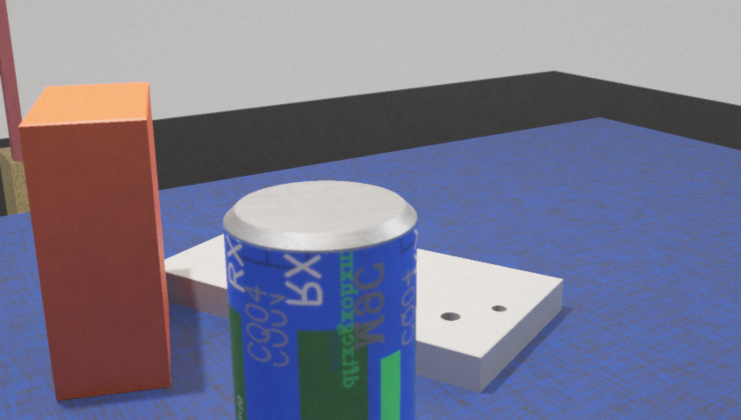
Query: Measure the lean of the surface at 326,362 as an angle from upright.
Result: About 0 deg
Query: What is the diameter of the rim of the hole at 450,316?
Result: About 1.1 cm
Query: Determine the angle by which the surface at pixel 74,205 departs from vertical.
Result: About 0 deg
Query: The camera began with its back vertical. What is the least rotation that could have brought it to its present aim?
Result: About 18 deg
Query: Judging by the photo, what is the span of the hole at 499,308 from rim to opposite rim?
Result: About 0.8 cm
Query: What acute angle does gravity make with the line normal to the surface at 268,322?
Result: About 90 deg
